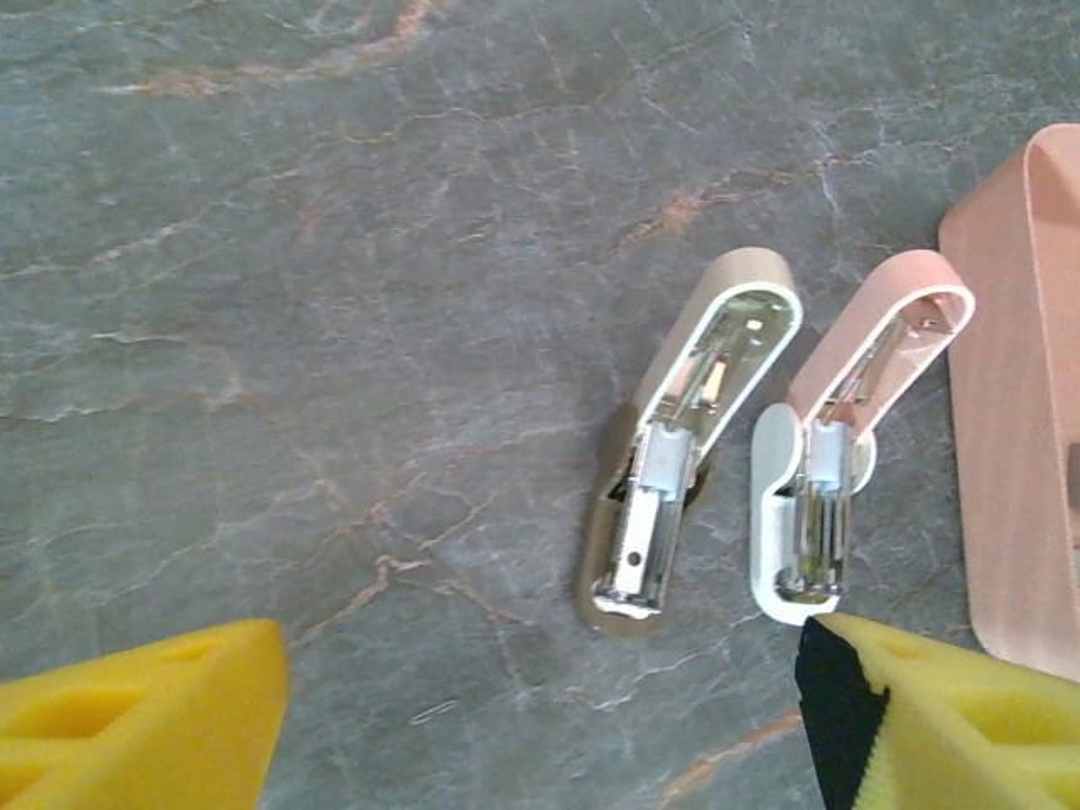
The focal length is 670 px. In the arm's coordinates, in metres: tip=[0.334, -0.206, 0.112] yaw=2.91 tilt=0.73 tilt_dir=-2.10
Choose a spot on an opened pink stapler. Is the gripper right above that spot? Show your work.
Opened pink stapler: at (853, 441)
Spot straight below the gripper: (458, 610)
Offset right in the picture ≈ 0.115 m
Offset up in the picture ≈ 0.047 m
Picture right, in the arm's axes = (cos(yaw), sin(yaw)) = (cos(2.91), sin(2.91)) = (-0.973, 0.230)
Picture up, in the arm's axes = (-sin(yaw), cos(yaw)) = (-0.230, -0.973)
Move = offset right × picture right + offset up × picture up = 0.115 × (-0.973, 0.230) + 0.047 × (-0.230, -0.973) = (-0.123, -0.019) m
Target = tip + move = (0.334, -0.206) + (-0.123, -0.019) = (0.211, -0.225) m
Length of the move = √((-0.123)² + (-0.019)²) = 0.124 m
Lined up (within 0.02 m)? 0.124 ≥ 0.02, so no
